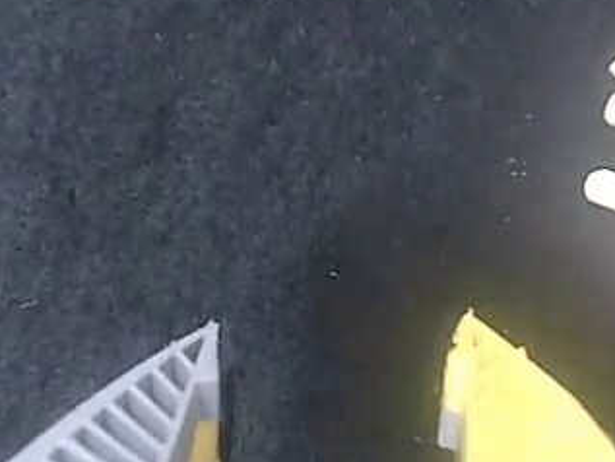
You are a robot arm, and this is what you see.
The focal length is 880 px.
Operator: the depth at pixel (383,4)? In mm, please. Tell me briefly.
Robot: The distance between the lens and pixel (383,4) is 141 millimetres.
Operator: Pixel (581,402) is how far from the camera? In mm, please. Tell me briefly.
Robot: Along the camera's viewing axis, pixel (581,402) is 145 millimetres out.
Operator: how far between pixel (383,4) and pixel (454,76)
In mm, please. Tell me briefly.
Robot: Pixel (383,4) and pixel (454,76) sit about 16 millimetres from each other.
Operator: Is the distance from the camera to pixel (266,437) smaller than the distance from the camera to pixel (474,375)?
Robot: Nope
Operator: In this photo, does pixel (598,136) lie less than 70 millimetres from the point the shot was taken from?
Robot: Nope
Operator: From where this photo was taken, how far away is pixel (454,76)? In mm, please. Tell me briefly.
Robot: Seen from the camera, pixel (454,76) lies at a depth of 142 millimetres.
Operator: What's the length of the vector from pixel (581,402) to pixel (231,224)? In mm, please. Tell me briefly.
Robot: The distance of pixel (581,402) from pixel (231,224) is about 64 millimetres.
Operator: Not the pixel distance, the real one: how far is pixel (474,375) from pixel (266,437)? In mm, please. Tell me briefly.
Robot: The real-world distance between pixel (474,375) and pixel (266,437) is approximately 40 millimetres.
